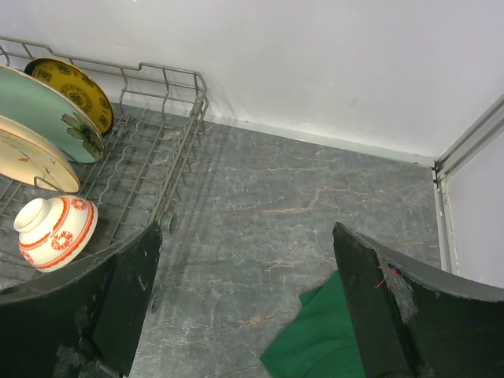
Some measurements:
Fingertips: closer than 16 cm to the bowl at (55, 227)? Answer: nope
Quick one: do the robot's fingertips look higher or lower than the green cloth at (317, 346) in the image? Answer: higher
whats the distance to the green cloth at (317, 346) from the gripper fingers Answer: 317 mm
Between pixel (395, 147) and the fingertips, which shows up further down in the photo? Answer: the fingertips
